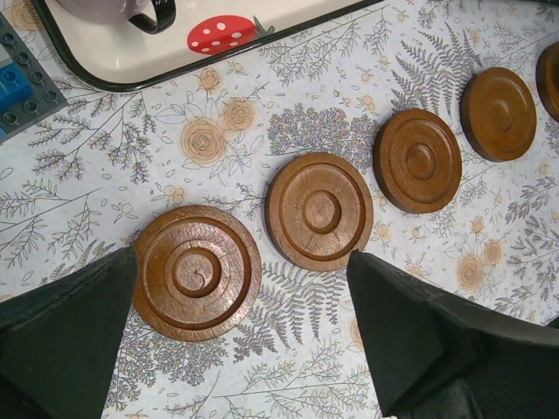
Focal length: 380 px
How far is the spot at pixel column 118, row 326 from where the picture was taken?
4.9 in
what is distance of the spot at pixel column 338, row 250 to the camera
14.0 in
Need the closer of the spot at pixel column 91, row 90 and the spot at pixel column 6, row 307 to the camera.
the spot at pixel column 6, row 307
Camera-wise, the spot at pixel column 271, row 100 or the spot at pixel column 534, row 73, which is closer?
the spot at pixel column 271, row 100
From the spot at pixel column 118, row 326, how far is the spot at pixel column 6, row 307?
1.9 in
